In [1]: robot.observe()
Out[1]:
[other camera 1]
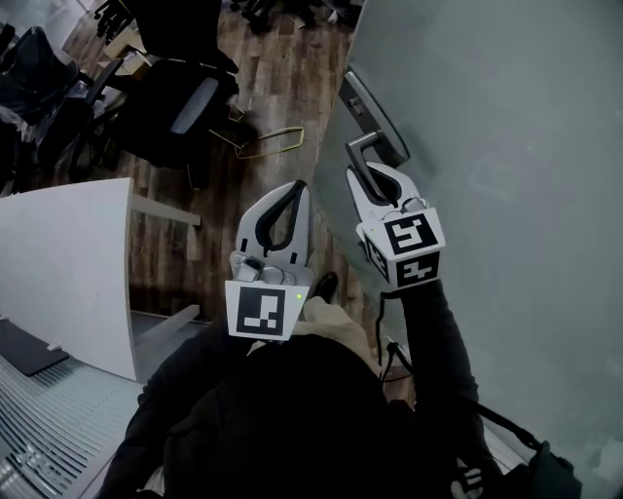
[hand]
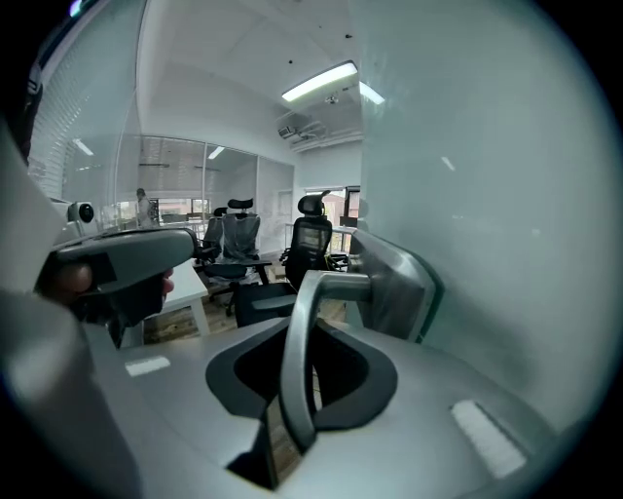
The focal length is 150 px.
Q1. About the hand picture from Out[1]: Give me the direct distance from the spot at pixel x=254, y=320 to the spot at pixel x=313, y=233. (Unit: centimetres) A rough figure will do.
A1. 71

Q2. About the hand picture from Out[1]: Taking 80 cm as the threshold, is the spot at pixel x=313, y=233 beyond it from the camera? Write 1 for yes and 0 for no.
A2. 1

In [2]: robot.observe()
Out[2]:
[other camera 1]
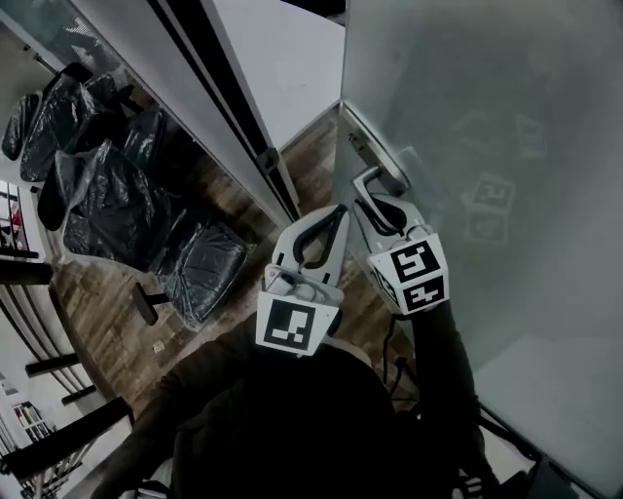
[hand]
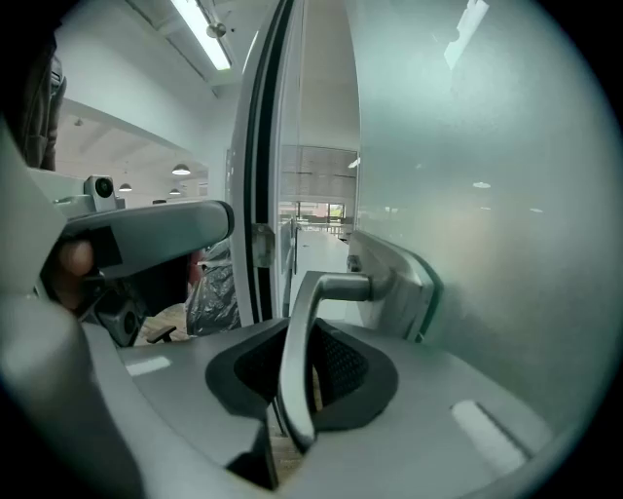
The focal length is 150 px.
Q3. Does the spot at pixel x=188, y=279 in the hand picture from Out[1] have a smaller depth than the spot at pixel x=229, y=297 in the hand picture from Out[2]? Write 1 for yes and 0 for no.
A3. 1

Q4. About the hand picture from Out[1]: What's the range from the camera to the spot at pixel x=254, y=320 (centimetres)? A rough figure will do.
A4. 82

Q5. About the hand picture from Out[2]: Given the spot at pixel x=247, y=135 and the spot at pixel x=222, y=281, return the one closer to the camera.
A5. spot at pixel x=247, y=135

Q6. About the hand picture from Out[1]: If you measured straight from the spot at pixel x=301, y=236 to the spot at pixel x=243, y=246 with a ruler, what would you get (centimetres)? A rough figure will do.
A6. 95

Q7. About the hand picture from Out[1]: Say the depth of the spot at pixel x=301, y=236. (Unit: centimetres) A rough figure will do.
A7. 112

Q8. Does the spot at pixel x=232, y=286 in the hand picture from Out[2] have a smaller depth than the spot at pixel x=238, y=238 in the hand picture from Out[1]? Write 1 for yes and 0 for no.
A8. 1

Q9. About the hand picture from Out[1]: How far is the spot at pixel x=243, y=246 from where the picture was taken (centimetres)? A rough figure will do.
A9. 169

